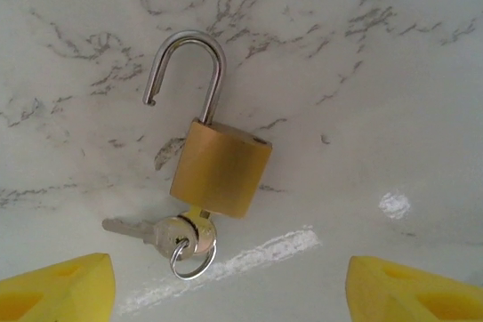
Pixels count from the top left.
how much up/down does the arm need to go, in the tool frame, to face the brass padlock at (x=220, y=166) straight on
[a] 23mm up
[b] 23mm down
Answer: a
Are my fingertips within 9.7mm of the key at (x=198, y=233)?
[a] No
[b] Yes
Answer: a
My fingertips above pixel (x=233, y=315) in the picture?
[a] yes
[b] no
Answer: a
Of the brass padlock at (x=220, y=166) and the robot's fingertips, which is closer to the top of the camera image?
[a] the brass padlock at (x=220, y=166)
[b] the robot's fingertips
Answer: a
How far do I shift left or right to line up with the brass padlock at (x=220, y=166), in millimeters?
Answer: 3mm to the left
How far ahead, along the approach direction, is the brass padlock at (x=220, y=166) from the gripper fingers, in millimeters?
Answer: 18mm
